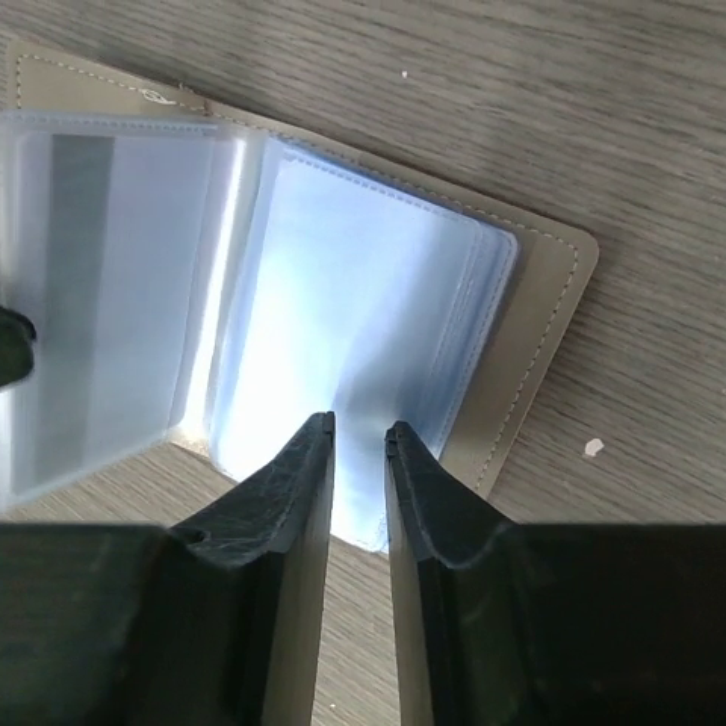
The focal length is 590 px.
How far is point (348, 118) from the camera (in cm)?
14.1
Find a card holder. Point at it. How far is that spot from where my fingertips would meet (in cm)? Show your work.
Where the fingertips would meet: at (357, 434), depth ≈ 14.9 cm
Card holder: at (220, 283), depth ≈ 15.7 cm
Ahead = object depth - fingertip depth = 15.7 - 14.9 = 0.8 cm
Right of the fingertips ≈ -3.6 cm
Down from the fingertips ≈ -3.9 cm
Distance = √(ahead² + right² + down²) = √(0.8² + (-3.6)² + (-3.9)²) = 5.4 cm
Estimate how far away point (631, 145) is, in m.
0.117
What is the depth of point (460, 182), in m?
0.134
